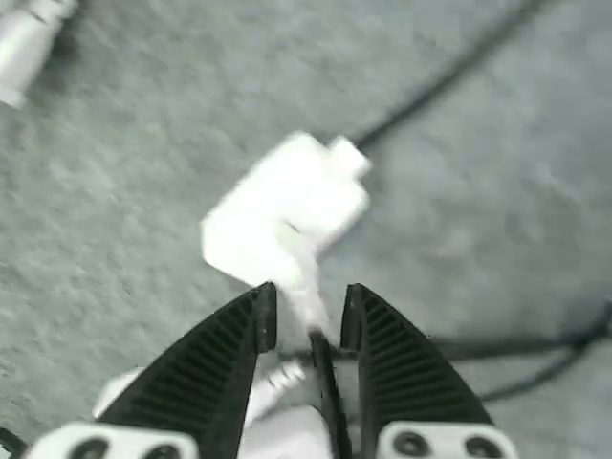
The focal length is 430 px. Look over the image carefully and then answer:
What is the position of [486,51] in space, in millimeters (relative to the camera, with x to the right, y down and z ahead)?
(49, -52, 126)

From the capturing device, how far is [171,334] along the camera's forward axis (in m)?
0.18

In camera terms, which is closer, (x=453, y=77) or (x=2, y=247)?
(x=453, y=77)

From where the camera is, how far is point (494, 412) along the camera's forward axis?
0.651ft

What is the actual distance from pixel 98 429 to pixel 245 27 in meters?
0.11

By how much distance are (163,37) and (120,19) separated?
13 millimetres

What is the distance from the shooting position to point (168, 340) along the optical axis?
187 mm

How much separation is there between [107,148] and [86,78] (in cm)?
2.3

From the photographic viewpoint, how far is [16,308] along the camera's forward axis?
183 millimetres

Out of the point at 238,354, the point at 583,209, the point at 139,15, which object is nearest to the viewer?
the point at 238,354

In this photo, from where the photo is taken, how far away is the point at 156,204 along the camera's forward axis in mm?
156

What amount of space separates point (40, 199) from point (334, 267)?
0.362 ft

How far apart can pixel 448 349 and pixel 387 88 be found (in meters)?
0.11

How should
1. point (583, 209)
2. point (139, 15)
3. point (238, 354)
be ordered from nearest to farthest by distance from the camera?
point (238, 354)
point (139, 15)
point (583, 209)

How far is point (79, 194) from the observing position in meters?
0.16

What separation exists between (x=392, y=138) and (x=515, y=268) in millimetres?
69

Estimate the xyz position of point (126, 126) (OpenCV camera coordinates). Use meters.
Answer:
(-0.062, -0.034, 0.143)

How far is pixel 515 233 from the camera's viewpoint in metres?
0.15

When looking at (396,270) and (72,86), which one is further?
(396,270)

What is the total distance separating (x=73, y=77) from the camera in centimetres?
13.6

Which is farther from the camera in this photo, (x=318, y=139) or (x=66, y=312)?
(x=66, y=312)

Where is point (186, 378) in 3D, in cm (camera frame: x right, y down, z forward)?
(-2.7, 3.0, 8.9)

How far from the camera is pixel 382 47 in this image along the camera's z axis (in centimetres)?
12.7
